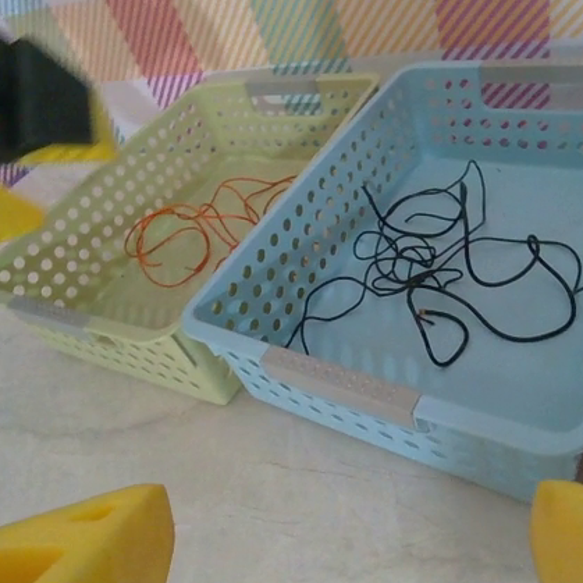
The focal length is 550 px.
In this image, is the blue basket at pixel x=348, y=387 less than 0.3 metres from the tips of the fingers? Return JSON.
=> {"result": true}
